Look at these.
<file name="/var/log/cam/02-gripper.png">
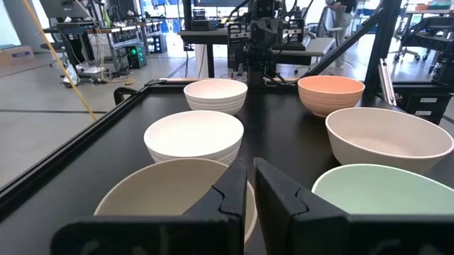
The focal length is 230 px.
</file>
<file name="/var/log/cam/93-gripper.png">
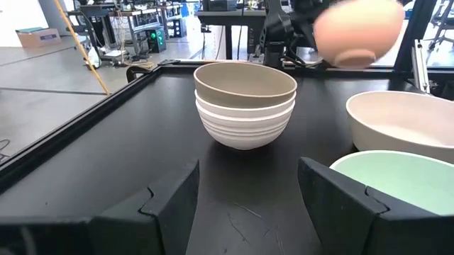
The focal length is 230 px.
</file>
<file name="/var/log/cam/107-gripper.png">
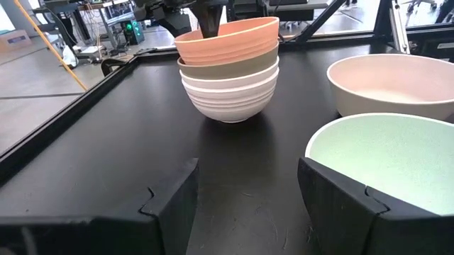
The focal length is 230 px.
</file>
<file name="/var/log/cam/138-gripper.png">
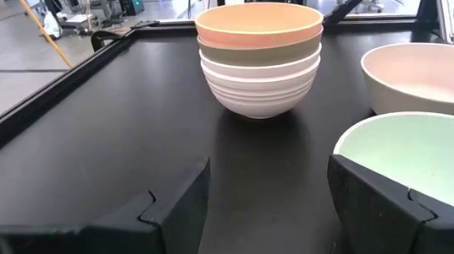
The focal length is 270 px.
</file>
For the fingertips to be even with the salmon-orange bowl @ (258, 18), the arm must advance 315mm.
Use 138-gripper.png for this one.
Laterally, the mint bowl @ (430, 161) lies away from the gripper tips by 159mm right.
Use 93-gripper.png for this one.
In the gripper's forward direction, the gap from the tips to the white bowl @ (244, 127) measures 195mm.
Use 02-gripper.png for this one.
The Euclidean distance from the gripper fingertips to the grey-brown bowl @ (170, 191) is 203mm.
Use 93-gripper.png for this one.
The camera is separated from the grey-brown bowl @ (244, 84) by 410mm.
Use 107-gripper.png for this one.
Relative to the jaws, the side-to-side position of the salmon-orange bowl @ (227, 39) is 12mm left.
